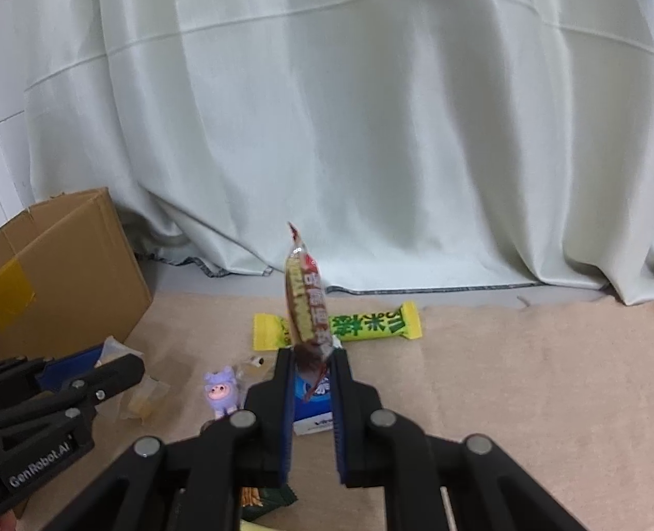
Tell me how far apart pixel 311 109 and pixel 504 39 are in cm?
19.9

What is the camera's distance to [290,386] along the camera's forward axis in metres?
0.09

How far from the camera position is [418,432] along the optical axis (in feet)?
0.23

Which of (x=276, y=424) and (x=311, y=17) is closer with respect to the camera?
(x=276, y=424)

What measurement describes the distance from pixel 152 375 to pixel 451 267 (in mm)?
346

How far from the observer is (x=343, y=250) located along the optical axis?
37.3 cm

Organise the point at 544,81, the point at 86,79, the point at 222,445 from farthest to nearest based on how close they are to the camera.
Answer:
the point at 86,79 → the point at 544,81 → the point at 222,445

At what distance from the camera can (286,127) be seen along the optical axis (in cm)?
30.3

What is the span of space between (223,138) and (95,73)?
0.17 meters

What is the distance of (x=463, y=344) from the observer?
0.846 ft

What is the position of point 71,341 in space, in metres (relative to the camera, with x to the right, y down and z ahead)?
(-0.244, 0.071, 0.223)

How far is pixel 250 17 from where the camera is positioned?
0.23m

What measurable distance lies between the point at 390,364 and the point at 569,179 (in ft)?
0.89

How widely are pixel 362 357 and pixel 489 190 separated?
0.688 feet

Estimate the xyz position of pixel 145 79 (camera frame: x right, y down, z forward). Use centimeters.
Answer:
(-17.0, -18.1, 22.8)

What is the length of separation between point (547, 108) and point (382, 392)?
289 millimetres

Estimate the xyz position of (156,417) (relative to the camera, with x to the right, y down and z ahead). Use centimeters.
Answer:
(-14.7, 13.1, 22.2)

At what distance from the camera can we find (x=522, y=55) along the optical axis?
182 millimetres

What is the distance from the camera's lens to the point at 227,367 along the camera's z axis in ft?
0.79

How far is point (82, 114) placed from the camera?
0.775 ft

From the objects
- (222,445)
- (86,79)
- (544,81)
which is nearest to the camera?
(222,445)

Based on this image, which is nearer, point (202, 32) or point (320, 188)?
point (202, 32)

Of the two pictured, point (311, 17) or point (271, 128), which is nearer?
point (311, 17)
